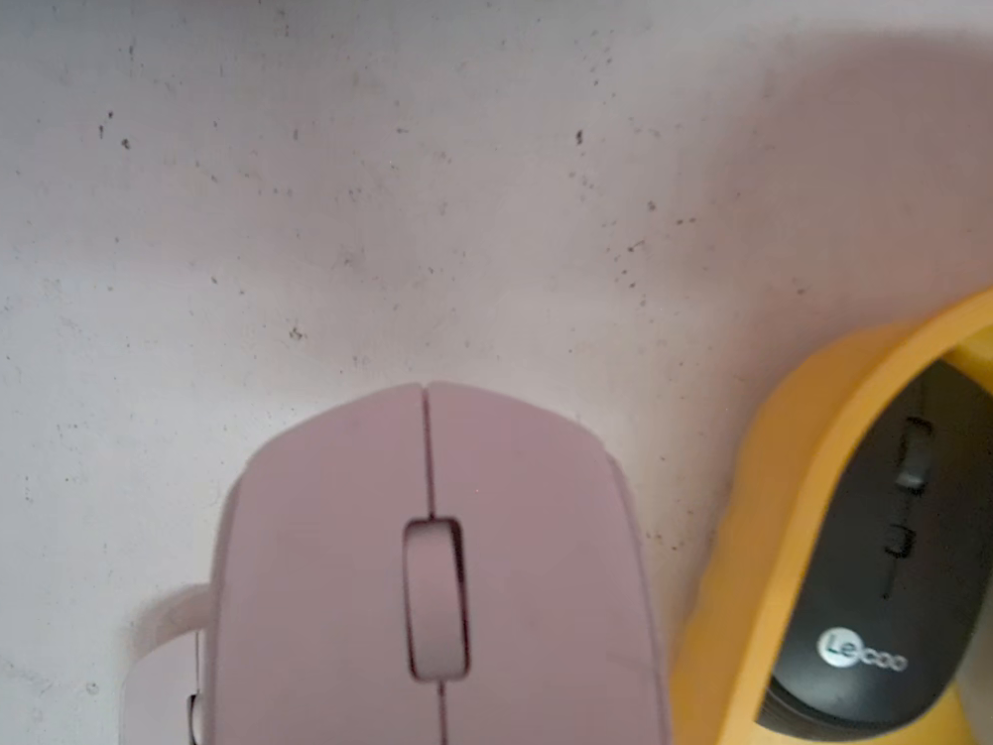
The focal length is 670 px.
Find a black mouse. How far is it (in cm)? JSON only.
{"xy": [887, 608], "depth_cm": 16.1}
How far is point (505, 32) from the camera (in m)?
0.170
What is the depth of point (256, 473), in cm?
8.1
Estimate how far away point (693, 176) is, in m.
0.174
